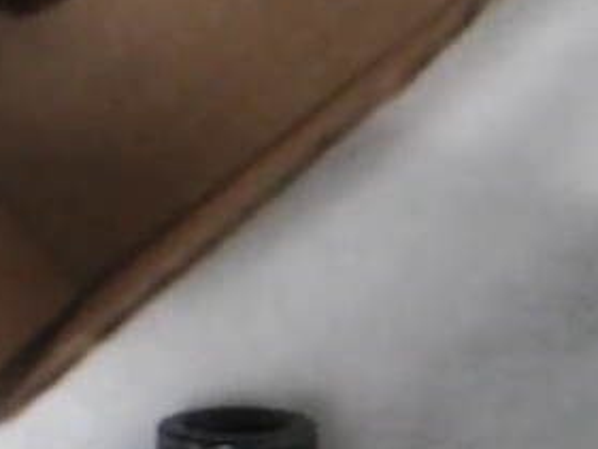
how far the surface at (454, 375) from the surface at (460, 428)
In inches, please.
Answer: Straight line: 0.3 inches.
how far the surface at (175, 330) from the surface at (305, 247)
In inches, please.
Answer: Straight line: 0.7 inches.
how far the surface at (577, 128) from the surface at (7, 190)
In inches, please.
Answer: Straight line: 2.7 inches.
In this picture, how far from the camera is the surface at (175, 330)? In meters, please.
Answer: Roughly 0.125 meters from the viewpoint.
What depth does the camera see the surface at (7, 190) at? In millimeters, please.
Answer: It's roughly 122 millimeters from the lens.
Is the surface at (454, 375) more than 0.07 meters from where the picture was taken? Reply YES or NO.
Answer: YES.
